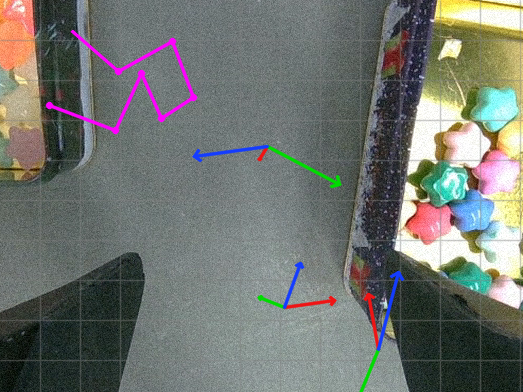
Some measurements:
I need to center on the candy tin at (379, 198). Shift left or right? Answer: right
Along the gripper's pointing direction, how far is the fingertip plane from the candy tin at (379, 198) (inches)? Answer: 2.0
